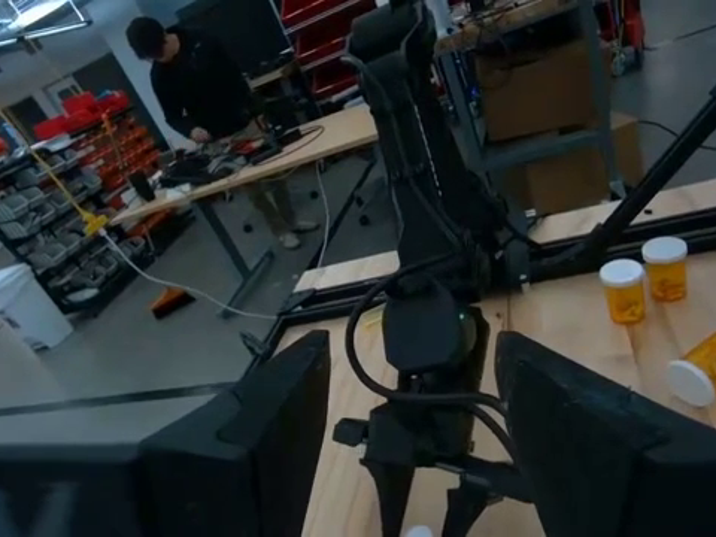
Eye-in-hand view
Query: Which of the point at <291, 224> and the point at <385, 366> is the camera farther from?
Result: Probably the point at <291, 224>.
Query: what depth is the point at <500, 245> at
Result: 70.5cm.
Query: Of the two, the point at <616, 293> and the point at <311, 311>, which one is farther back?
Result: The point at <311, 311> is more distant.
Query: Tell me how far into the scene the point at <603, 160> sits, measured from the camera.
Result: The camera is 214.3cm from the point at <603, 160>.
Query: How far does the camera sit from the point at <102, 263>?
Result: I'd estimate 396.0cm.
